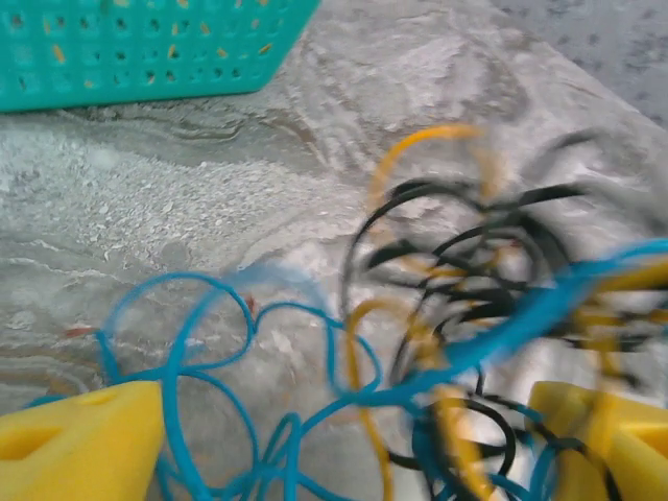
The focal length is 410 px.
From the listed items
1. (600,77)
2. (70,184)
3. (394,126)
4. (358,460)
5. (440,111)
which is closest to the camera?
(358,460)

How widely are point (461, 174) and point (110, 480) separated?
228 millimetres

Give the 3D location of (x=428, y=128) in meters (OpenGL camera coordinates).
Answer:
(0.058, 0.080, -0.267)

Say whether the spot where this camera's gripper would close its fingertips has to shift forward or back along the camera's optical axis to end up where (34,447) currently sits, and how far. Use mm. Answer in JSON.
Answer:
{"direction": "back", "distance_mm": 20}

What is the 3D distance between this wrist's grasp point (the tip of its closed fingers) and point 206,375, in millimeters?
60

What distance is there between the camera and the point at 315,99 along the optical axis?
0.792ft

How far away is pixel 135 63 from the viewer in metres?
0.163

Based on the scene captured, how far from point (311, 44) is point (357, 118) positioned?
0.247 ft

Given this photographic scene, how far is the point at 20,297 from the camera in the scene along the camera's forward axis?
0.127m

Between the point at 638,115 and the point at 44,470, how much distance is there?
539 millimetres

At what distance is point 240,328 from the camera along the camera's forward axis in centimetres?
14.6

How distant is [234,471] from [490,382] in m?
0.106

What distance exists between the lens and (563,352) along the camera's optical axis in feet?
0.630

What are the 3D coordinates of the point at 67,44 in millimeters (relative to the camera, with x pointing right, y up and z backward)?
(-96, 73, -142)

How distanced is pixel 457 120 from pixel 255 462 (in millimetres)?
250

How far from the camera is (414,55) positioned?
1.058ft

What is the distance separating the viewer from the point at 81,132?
0.171m

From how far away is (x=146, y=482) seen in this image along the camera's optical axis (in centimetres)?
8.8

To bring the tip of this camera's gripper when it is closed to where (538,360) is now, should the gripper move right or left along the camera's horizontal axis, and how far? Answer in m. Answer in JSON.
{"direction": "right", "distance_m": 0.089}

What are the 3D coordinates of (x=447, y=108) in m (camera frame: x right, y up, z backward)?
(0.077, 0.102, -0.291)

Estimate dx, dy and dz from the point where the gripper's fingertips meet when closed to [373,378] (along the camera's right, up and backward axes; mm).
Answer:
(11, -12, -59)

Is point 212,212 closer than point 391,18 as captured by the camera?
Yes

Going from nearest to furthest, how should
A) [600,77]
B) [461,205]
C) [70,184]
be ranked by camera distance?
[70,184] < [461,205] < [600,77]

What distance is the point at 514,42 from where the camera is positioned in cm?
42.3

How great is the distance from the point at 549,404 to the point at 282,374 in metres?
0.085

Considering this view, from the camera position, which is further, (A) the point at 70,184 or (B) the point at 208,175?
(B) the point at 208,175

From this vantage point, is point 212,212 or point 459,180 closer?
point 212,212
